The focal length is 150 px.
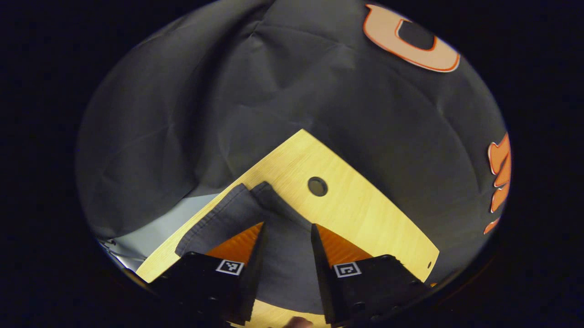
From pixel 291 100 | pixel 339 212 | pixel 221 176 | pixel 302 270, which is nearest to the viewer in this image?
pixel 302 270

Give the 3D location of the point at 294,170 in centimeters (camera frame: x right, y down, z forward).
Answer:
(0.7, 1.0, 37.1)

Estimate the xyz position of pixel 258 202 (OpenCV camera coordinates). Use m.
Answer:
(-0.066, 0.079, 0.279)

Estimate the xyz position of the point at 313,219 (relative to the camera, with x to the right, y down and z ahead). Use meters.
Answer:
(0.048, 0.136, 0.310)

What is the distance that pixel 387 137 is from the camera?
0.316m

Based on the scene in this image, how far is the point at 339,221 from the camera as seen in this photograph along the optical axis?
33.2cm

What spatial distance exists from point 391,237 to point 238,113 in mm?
786

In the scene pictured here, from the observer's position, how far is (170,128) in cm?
36.5

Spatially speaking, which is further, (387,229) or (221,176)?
(221,176)

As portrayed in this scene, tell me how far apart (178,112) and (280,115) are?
370 millimetres

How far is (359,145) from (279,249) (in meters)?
0.365

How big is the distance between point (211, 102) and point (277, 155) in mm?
354

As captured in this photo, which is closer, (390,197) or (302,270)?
(302,270)

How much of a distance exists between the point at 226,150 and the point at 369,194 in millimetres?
654

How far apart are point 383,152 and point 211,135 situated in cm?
67.1

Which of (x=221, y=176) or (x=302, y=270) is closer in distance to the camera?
(x=302, y=270)

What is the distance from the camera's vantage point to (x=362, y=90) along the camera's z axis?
284 millimetres

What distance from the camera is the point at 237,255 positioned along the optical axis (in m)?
0.078

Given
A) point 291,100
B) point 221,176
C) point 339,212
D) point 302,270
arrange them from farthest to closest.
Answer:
1. point 221,176
2. point 291,100
3. point 339,212
4. point 302,270

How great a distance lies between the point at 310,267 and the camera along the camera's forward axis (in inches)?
8.91

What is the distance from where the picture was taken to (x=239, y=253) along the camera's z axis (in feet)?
0.261

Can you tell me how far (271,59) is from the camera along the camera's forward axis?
335 millimetres

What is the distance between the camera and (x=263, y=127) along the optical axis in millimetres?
559
